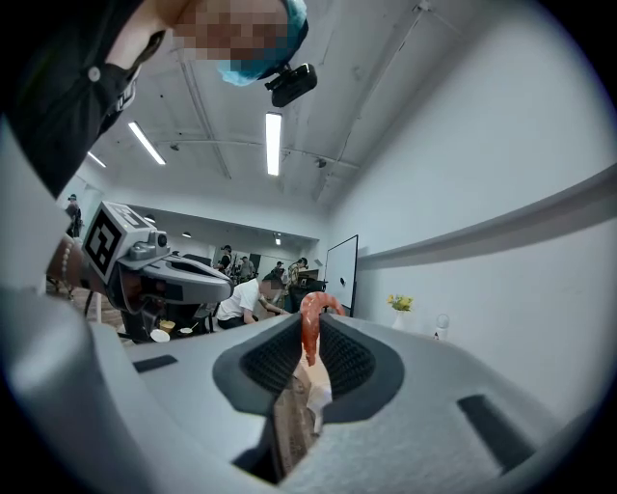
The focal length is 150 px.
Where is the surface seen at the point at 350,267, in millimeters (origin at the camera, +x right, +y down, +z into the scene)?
(508, 288, 1775)

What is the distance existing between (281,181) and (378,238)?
2.764 metres

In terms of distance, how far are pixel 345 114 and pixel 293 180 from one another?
1.969m

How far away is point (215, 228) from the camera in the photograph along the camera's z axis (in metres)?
5.127

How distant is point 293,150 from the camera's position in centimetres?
211.9

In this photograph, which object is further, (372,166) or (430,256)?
(372,166)

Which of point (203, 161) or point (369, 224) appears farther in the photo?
point (203, 161)

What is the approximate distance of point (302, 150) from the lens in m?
2.361

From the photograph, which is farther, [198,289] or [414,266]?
[414,266]

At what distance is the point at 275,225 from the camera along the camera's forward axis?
3.518 m

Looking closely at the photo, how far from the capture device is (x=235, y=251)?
5088 mm

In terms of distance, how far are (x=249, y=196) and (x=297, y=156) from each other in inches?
69.09

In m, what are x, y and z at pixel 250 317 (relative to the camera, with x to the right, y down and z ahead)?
(-0.601, 0.737, 1.318)

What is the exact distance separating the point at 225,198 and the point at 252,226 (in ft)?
3.619

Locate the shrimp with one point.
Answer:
[311,322]

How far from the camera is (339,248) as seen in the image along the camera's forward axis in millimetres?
2239

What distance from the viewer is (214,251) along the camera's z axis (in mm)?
5065

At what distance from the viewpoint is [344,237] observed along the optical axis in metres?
2.525
